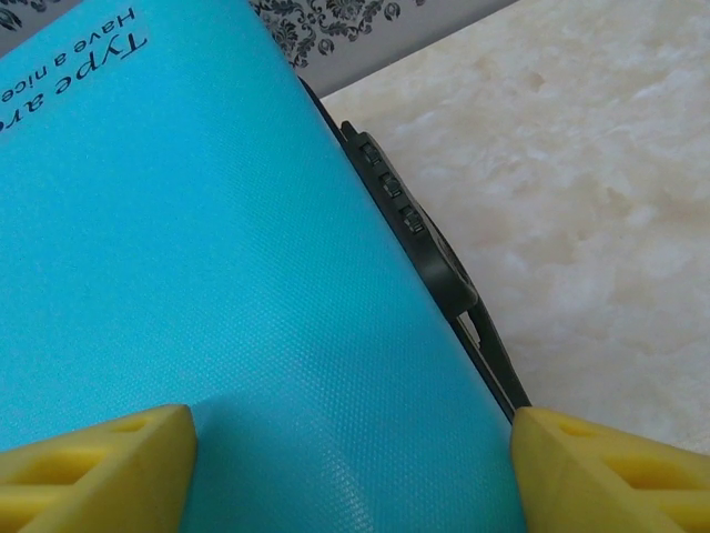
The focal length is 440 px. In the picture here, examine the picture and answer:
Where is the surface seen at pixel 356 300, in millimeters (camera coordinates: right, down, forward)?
(2, 7, 98)

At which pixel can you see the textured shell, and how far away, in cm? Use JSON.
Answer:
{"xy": [223, 245], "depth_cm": 10.7}

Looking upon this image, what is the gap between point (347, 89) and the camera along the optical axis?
394mm

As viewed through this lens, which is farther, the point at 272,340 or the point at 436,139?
the point at 436,139

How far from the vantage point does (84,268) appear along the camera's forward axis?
0.390 ft

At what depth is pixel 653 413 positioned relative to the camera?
0.236 m

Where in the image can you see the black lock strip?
(416, 228)

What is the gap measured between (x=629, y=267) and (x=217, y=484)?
26.9 cm

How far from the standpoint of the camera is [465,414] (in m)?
0.091

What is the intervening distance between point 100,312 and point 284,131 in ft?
0.228

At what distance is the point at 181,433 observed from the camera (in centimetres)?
8.7

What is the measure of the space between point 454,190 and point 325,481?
0.897ft

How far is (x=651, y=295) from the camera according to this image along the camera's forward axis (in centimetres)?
25.5

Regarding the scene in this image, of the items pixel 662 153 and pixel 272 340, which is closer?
pixel 272 340

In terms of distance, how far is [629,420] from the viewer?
0.239 metres

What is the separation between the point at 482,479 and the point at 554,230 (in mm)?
240

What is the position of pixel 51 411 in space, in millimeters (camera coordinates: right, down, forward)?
(-73, 35, 106)

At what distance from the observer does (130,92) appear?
143mm

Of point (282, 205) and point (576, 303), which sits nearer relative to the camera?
point (282, 205)
